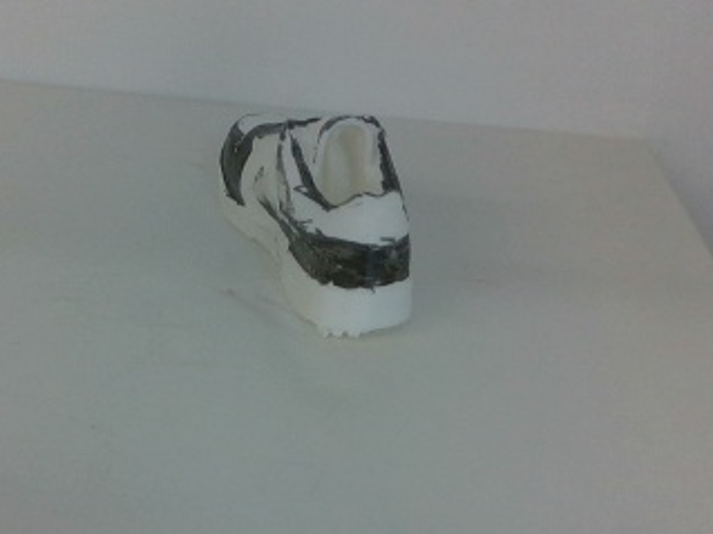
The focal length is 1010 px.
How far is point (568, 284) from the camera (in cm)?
47.1
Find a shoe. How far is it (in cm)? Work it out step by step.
Location: (314, 204)
Endpoints: (316, 119), (316, 325)
Span in the image = 325 - 119 = 206 px
Actual span ≈ 8.4 cm
Distance = focal length × actual span / span in the image = 1010 × 8.4 / 206 = 41.2 cm
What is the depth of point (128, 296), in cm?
43.3
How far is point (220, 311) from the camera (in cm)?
42.9
